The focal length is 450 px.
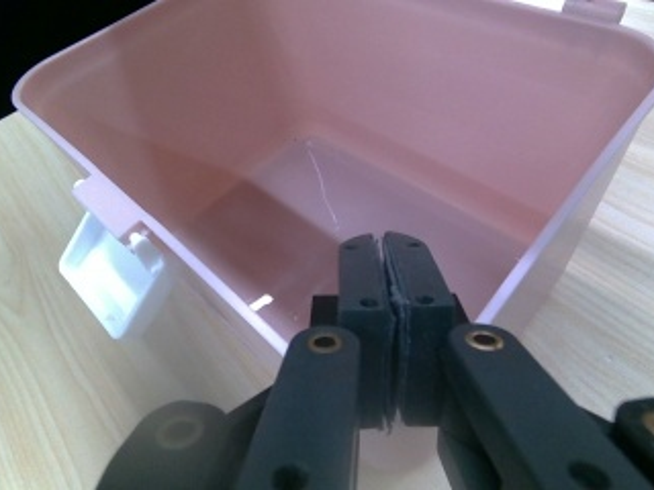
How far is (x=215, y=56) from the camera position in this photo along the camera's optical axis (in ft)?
0.845

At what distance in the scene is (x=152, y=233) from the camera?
0.128 metres

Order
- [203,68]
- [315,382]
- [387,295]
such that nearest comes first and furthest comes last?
[315,382]
[387,295]
[203,68]

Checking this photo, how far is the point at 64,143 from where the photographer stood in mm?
158

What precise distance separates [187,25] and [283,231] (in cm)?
12.7

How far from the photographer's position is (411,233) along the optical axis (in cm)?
26.7

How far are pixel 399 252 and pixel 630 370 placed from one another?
174mm

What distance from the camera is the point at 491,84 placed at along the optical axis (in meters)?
0.202

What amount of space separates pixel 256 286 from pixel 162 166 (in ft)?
0.300

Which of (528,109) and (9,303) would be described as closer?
(528,109)

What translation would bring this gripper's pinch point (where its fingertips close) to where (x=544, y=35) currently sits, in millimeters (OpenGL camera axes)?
(73, 88, -58)

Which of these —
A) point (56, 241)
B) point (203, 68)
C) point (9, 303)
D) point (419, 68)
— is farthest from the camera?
point (56, 241)

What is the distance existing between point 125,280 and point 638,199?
27.8cm

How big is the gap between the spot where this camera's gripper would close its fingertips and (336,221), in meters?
0.172

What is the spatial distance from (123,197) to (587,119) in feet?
0.588

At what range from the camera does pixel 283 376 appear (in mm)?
63

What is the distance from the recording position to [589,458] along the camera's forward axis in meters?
0.047

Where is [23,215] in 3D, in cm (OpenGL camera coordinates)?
(-22.8, 2.2, -34.0)

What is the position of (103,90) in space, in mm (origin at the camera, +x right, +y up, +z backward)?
(-111, 76, -222)

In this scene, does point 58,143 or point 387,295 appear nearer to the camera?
point 387,295

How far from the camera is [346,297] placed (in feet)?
0.268

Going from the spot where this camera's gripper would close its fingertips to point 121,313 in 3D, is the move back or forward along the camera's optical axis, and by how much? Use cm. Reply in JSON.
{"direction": "forward", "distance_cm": 2.8}

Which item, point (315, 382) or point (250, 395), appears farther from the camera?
point (250, 395)

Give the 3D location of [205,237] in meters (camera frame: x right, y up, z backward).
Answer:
(-0.079, 0.005, -0.291)

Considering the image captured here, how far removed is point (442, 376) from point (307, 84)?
0.845 ft

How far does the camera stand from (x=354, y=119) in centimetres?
29.0

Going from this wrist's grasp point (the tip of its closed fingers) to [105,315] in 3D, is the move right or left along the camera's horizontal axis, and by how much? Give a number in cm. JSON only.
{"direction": "left", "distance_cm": 8.3}
